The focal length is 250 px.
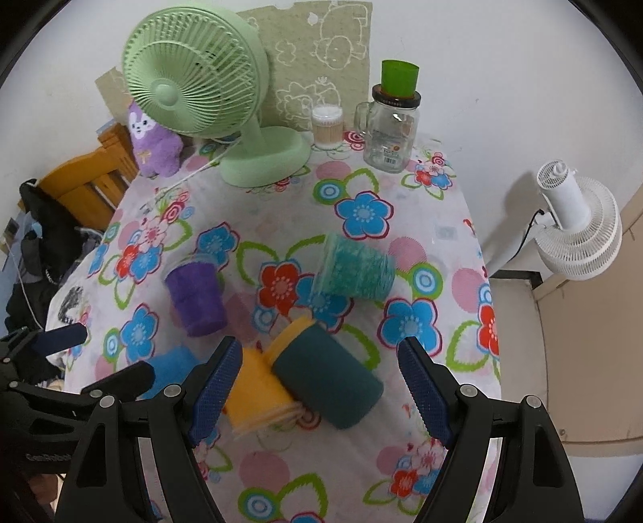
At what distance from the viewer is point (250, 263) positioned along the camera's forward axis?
32.3cm

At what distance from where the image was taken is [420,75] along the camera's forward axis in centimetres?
32.0

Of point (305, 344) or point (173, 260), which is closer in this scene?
point (305, 344)

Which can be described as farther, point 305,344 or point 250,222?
point 250,222

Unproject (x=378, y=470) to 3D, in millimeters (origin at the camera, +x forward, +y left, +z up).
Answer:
(203, -64, -213)

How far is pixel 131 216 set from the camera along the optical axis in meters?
0.394

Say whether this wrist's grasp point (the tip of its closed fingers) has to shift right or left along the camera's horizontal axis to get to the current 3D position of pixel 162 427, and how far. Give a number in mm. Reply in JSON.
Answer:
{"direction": "left", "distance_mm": 49}

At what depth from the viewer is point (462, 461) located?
0.044m

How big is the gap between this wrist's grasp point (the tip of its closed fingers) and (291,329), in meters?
0.101

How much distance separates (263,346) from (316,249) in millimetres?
142

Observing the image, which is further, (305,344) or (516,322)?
(516,322)

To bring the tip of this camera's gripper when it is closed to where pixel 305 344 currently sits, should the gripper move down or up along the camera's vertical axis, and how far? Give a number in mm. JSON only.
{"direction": "down", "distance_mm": 27}

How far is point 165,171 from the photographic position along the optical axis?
421mm

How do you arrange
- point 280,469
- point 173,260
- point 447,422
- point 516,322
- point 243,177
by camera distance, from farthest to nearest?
point 516,322, point 243,177, point 173,260, point 280,469, point 447,422

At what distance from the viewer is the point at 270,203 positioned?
36.9cm

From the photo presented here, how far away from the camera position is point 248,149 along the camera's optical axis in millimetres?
389

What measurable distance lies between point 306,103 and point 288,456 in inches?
22.47

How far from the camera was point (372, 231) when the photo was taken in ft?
1.095

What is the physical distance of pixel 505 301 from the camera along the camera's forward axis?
3.286 feet

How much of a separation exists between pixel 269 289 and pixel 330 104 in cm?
37.7

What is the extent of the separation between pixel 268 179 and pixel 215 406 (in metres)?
0.374

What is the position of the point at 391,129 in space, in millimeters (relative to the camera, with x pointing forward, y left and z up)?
(310, -106, 216)

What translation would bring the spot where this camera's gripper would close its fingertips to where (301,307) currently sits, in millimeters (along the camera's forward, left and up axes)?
(164, 23, -2)

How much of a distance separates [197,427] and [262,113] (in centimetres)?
53.5

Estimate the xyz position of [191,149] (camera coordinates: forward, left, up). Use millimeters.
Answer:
(473, 305, 299)

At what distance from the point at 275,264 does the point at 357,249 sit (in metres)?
0.120

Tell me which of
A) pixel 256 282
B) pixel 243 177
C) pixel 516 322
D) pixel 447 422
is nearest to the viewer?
pixel 447 422
